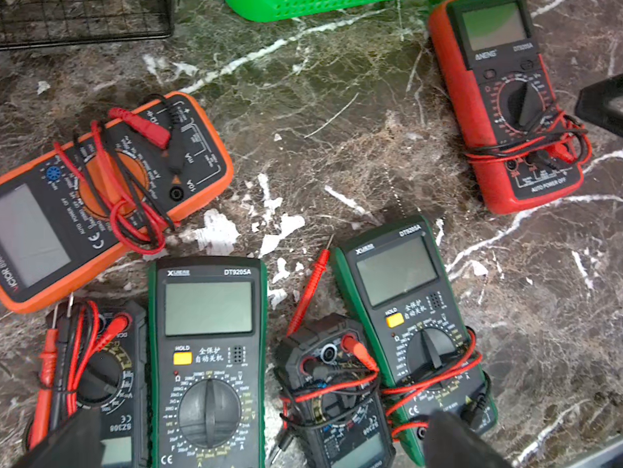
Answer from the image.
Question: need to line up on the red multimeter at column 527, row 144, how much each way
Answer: Right by 22.4 cm, up by 2.1 cm.

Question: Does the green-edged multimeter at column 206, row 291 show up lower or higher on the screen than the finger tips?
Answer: Higher.

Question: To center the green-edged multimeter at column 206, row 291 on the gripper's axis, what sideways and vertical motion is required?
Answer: Left by 4.0 cm, down by 6.0 cm.

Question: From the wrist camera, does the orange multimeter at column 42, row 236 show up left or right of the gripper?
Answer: Left.

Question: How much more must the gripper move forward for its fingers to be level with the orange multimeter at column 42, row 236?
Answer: Around 13.4 cm.

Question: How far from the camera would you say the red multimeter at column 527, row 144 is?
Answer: Around 29.0 cm.

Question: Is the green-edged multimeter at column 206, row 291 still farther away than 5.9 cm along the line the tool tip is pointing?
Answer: Yes.

